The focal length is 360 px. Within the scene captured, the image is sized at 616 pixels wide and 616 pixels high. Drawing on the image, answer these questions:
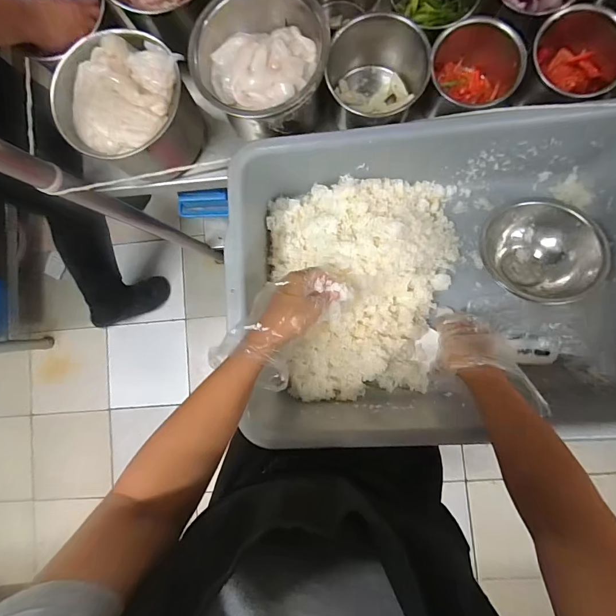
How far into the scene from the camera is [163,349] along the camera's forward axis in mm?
1352

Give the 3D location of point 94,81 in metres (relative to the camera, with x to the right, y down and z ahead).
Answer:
(-0.275, -0.293, 0.455)

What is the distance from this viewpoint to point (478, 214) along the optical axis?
63.1 cm

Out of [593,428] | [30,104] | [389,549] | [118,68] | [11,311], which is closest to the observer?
[389,549]

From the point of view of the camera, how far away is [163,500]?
318 millimetres

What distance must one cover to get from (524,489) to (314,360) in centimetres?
32.6

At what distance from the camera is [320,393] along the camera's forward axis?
1.985 ft

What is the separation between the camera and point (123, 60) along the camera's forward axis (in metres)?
0.46

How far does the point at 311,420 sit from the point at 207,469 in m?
0.21

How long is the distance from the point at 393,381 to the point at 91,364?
133.4 centimetres

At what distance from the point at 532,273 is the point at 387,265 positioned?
25.1 cm

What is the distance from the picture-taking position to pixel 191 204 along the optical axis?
29.55 inches

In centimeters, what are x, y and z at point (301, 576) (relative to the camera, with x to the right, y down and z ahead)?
(-0.4, 17.5, 24.4)

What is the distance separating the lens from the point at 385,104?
1.766 ft

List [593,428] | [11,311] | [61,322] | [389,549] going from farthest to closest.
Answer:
1. [61,322]
2. [11,311]
3. [593,428]
4. [389,549]

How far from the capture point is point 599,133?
0.50 meters

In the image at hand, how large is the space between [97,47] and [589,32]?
0.67 m

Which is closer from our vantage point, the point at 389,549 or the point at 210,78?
the point at 389,549

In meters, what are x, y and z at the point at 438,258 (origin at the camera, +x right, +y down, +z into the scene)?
(0.224, -0.087, 0.627)

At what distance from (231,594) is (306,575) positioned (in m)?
0.05

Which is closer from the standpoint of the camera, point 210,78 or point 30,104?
point 210,78

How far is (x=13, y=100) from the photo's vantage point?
470 millimetres

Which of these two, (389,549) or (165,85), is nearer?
(389,549)
